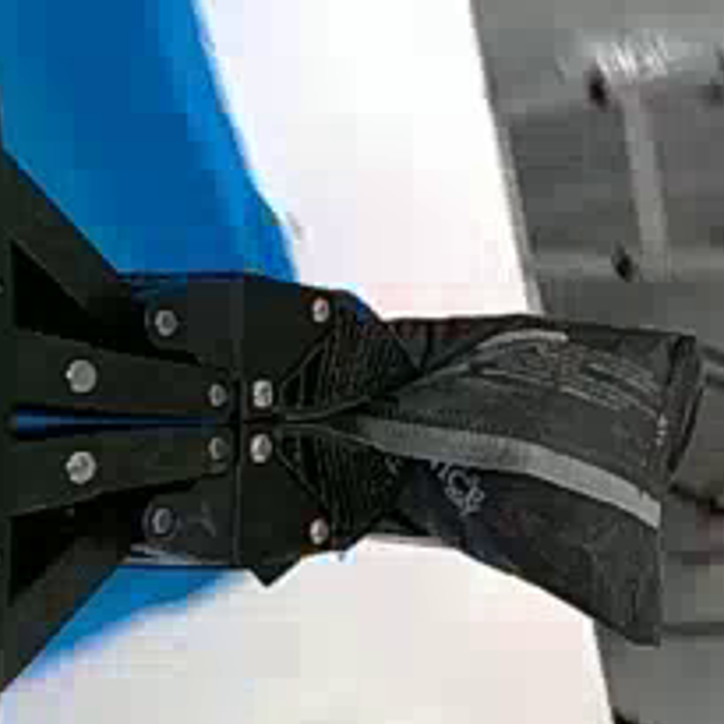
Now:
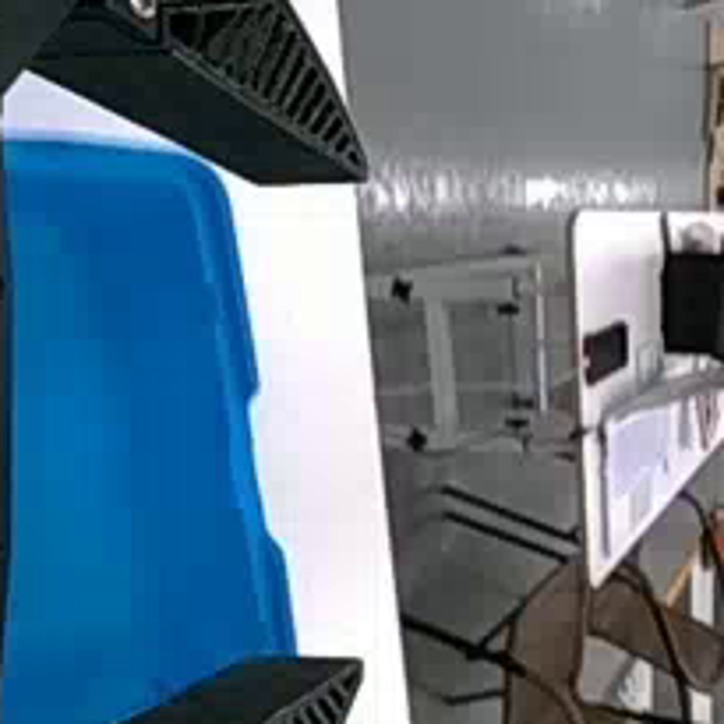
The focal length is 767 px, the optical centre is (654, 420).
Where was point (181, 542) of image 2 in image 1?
[153, 213]
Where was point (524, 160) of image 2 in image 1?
out of view
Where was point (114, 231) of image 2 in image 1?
out of view
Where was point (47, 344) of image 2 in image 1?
out of view
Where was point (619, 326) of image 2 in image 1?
out of view
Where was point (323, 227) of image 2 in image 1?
out of view
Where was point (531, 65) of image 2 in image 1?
out of view
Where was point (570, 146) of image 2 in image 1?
out of view
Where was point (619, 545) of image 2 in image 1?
out of view
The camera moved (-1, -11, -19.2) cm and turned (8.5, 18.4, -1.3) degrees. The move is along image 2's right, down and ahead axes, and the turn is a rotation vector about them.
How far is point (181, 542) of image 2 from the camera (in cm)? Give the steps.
Match in image 1: (153, 213)
Lens distortion: small
With the camera's turn undone = (153, 213) rotated by (-8.5, -18.4, 1.3) degrees = (-274, 266)
Parallax in x = -274 − 181 = -455 px
Pixels from centre = -274 − 654 = -928 px
Depth = (focal length × move right − pixels from centre × move ahead) ÷ parallax = (767 × (-1) − (-928) × (-19.2)) ÷ (-455) = (-767 − 17817.6) ÷ (-455) = -18584.6 ÷ (-455) = 40.8 cm
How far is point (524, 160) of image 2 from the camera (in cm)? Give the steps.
Match in image 1: out of view, so can't triangulate
Depth by eye ≈ 244.3 cm
